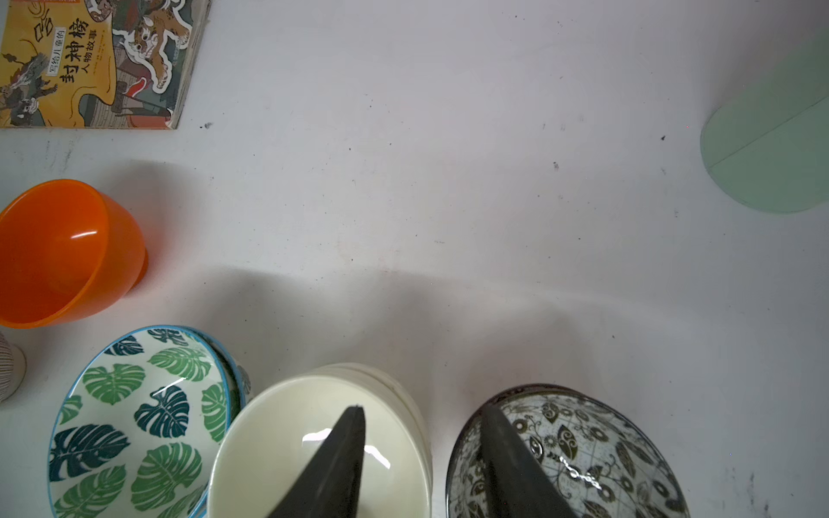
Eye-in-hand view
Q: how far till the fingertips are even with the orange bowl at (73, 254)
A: 0.172 metres
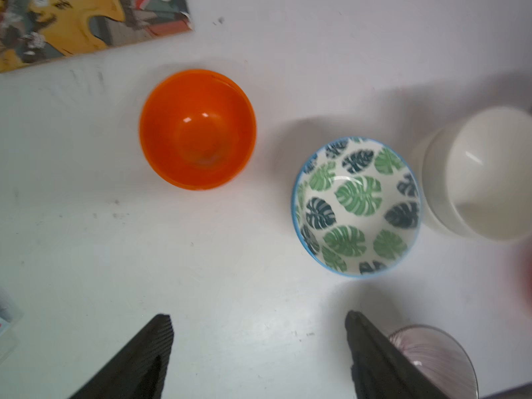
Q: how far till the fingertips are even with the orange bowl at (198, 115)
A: 0.204 metres
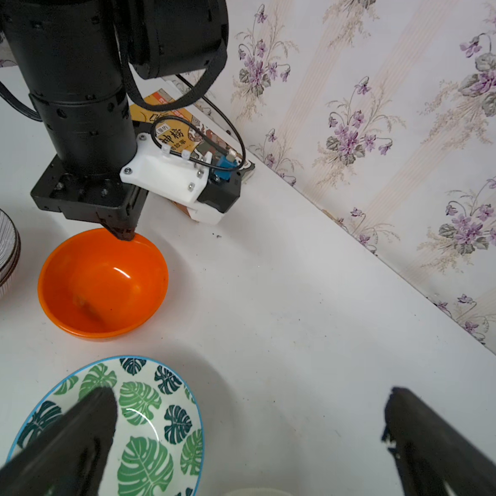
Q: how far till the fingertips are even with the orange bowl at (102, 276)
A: 0.205 metres
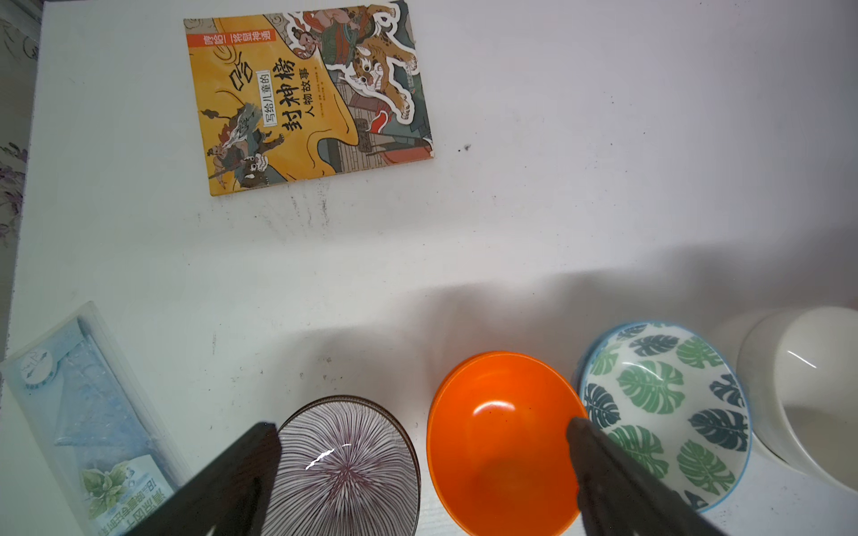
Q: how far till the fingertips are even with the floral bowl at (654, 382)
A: 0.125 metres
